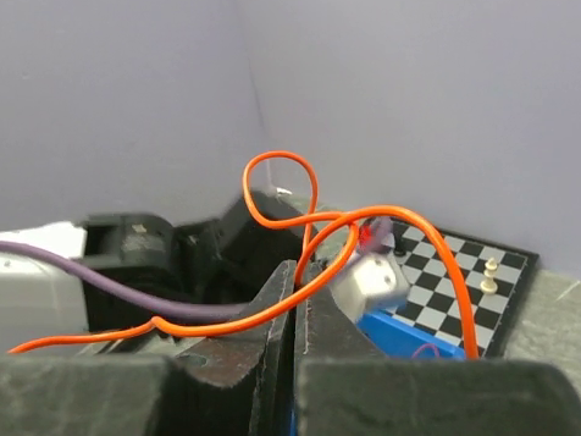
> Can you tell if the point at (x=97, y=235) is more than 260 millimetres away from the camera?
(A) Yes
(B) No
A
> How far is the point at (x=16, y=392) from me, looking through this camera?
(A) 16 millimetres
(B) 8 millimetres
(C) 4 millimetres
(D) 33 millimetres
D
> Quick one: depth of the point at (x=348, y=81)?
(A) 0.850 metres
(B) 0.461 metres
A
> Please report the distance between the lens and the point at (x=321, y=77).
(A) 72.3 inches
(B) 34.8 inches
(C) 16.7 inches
B
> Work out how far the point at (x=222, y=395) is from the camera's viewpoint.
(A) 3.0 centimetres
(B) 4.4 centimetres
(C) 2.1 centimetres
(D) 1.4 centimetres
B
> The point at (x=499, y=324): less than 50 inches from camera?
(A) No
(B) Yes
B
